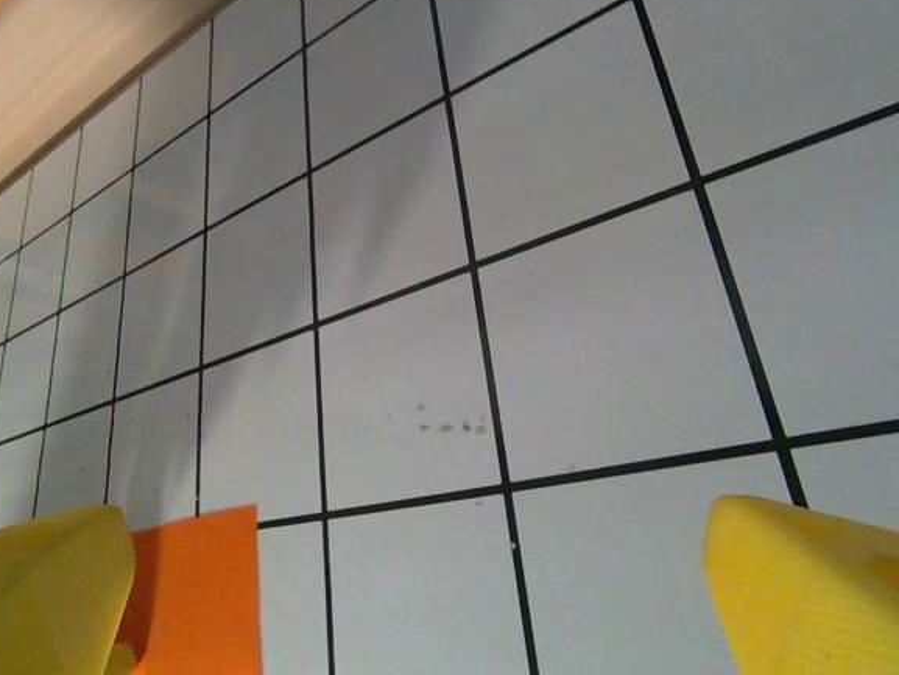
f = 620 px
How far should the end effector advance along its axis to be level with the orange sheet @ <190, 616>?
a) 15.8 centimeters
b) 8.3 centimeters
a) 15.8 centimeters
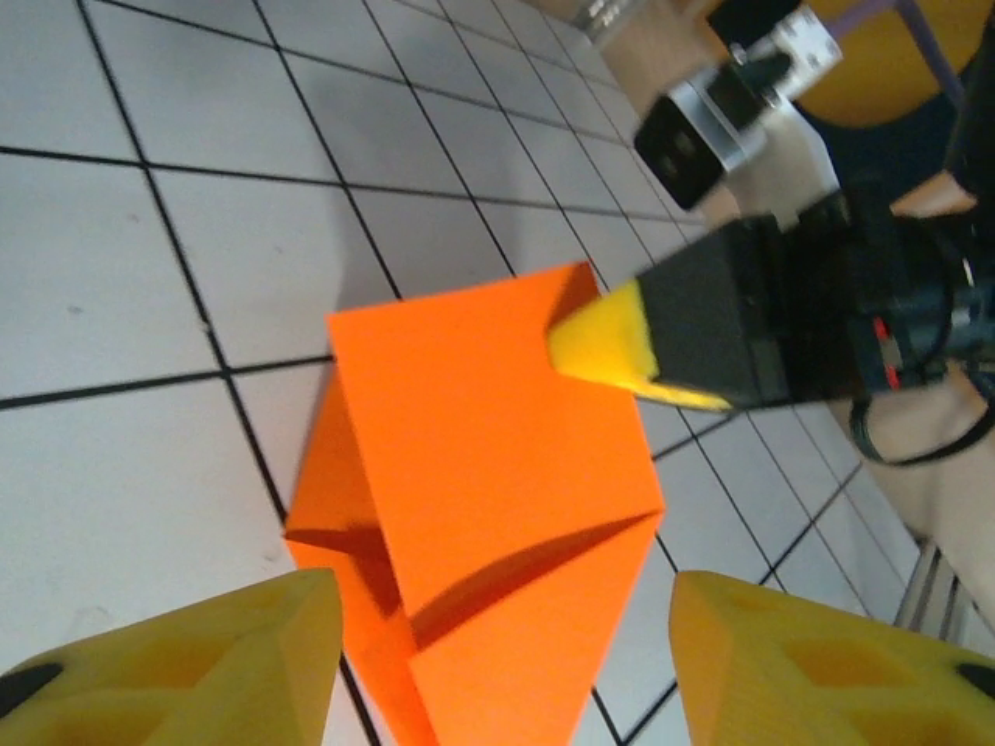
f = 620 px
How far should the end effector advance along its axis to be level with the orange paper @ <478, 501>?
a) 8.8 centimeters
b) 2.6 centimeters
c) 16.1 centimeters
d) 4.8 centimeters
a) 8.8 centimeters
